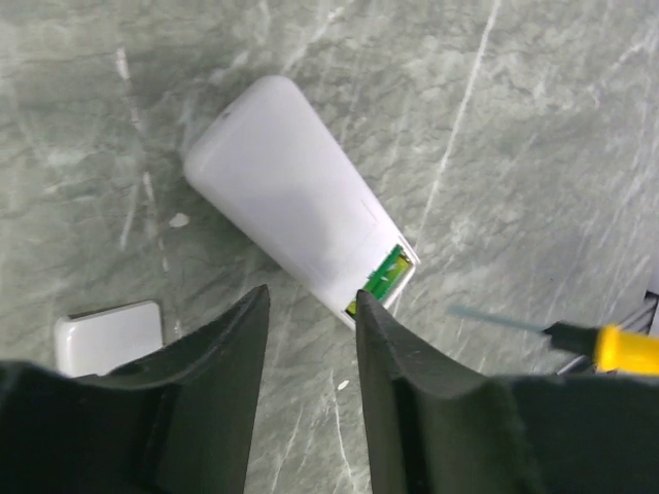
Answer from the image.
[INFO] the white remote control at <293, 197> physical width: 5.3 centimeters.
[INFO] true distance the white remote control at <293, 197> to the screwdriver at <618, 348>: 13.9 centimeters.
